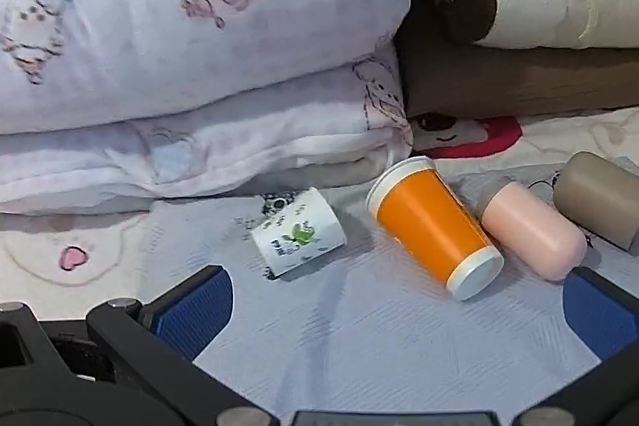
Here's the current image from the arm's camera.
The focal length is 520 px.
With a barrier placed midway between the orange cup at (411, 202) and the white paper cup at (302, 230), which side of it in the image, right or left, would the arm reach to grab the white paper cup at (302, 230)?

left

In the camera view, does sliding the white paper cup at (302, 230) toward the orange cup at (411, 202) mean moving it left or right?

right

